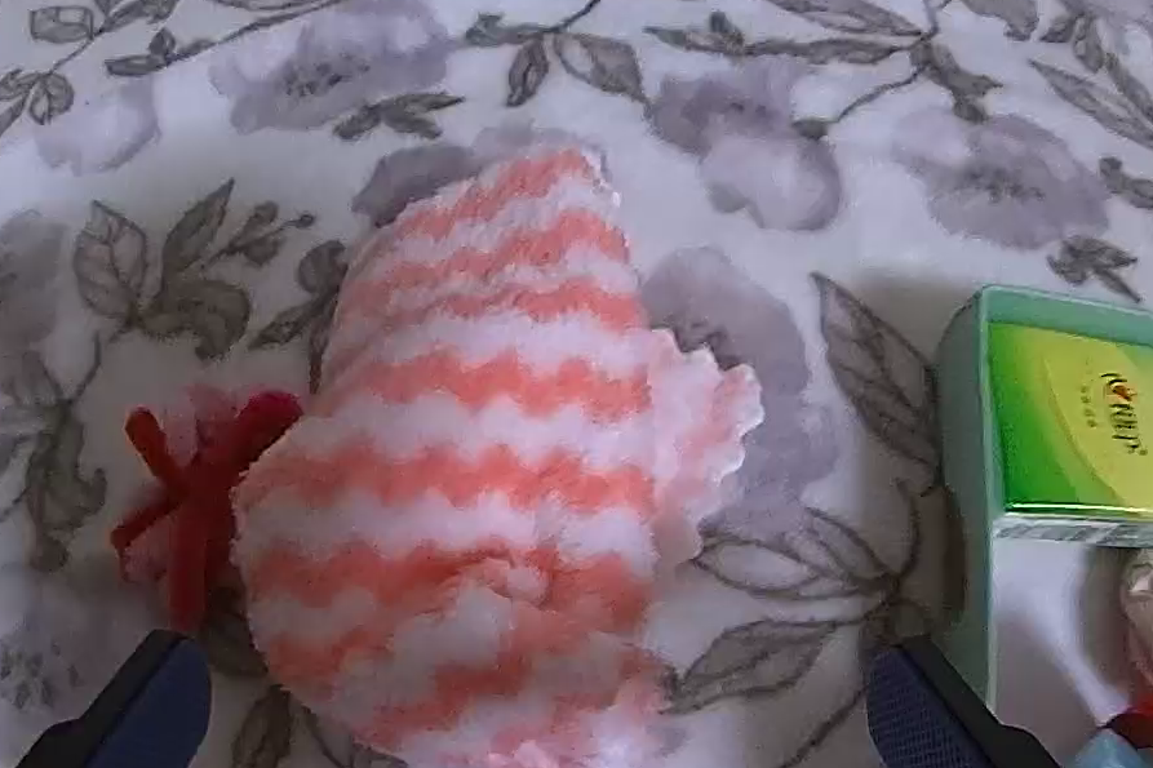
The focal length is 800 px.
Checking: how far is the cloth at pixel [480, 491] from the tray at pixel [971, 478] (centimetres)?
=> 9.9 centimeters
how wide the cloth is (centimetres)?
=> 8.3 centimeters
